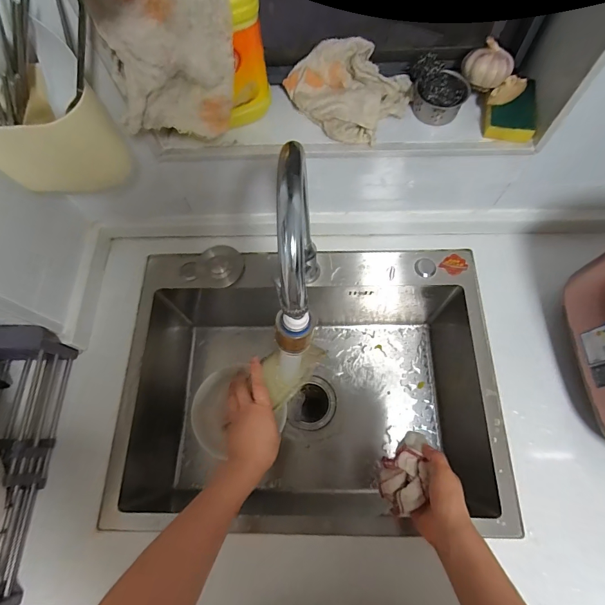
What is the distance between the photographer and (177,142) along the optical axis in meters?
0.543

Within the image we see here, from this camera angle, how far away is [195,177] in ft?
1.879

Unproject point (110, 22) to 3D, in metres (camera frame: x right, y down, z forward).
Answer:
(-0.193, -0.282, 0.366)

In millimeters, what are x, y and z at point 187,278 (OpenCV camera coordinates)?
(-213, -45, 674)

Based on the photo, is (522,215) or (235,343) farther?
(235,343)

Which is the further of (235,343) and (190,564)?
(235,343)

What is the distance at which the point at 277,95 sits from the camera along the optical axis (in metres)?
0.553

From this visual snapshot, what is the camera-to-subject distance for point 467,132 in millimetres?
519

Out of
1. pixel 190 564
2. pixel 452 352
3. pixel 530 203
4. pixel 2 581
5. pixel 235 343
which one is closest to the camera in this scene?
pixel 190 564

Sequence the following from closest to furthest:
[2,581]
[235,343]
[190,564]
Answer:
[190,564] < [2,581] < [235,343]

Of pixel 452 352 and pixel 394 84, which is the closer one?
pixel 394 84

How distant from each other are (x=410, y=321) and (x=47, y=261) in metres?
0.684

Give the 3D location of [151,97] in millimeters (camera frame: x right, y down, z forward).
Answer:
(-172, -234, 415)

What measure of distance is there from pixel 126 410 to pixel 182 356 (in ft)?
0.647

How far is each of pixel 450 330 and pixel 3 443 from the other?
75.6 cm

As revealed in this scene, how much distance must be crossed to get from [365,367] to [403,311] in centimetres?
14.5

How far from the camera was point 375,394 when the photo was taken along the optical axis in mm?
767

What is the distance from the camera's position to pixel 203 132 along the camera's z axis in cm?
46.8

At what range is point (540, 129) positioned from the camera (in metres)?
0.489

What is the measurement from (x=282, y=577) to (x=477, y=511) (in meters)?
0.321

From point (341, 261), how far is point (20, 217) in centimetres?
51.3

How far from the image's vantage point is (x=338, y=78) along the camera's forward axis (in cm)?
52.2

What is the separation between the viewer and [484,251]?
2.140ft
